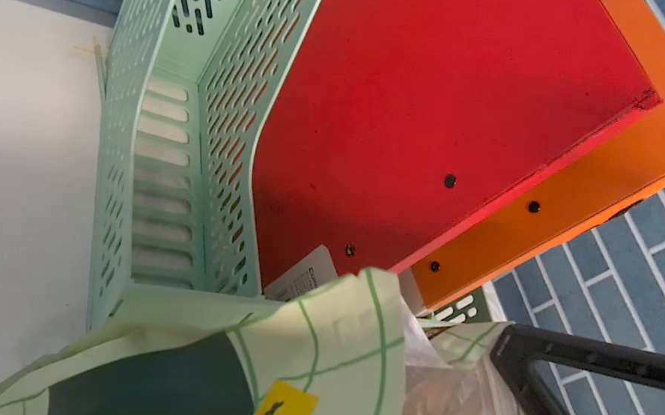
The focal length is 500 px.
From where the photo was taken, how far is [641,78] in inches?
9.18

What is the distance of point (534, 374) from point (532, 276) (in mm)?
551

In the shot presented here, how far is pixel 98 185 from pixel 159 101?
4.21 inches

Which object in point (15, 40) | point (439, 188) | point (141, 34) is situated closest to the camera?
point (439, 188)

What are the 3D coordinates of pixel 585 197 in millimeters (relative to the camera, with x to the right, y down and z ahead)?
(165, -5, 318)

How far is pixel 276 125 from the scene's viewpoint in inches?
16.35

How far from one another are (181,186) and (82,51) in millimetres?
139

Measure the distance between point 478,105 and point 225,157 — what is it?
0.694 feet

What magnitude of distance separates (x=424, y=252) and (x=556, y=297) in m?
0.400

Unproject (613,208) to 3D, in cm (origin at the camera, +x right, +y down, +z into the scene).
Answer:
(18.0, 0.2, 31.1)

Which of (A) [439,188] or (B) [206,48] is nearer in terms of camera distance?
(A) [439,188]

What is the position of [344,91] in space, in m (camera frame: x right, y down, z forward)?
(0.009, -0.076, 0.367)

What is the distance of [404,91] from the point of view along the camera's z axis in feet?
1.085

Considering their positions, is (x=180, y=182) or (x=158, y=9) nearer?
(x=158, y=9)

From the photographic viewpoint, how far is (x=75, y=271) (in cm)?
35.9

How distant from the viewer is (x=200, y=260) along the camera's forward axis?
0.408m

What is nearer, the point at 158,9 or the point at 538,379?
the point at 538,379

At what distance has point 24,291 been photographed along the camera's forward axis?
335 mm

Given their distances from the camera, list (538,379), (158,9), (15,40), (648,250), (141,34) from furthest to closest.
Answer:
(648,250) → (15,40) → (141,34) → (158,9) → (538,379)

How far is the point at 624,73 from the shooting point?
9.40 inches

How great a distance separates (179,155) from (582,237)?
0.477 metres

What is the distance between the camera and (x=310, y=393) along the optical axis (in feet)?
0.369

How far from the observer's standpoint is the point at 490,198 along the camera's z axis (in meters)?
0.280
